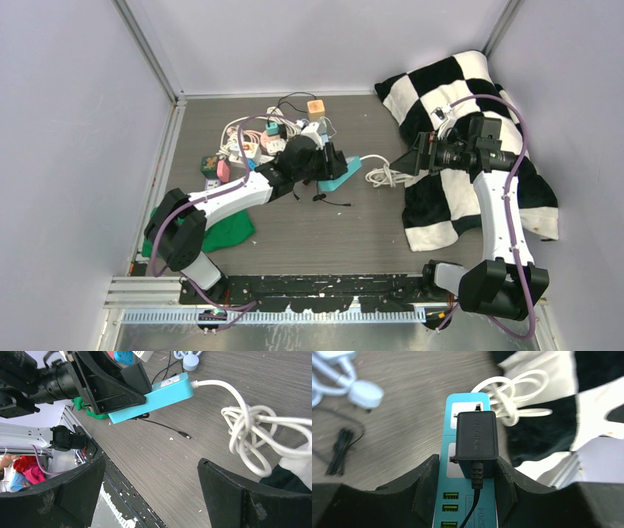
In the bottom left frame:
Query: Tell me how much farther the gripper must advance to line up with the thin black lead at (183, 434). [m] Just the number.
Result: 0.188
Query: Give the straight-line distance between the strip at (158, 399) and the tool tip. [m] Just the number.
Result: 0.149
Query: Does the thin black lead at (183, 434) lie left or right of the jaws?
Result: right
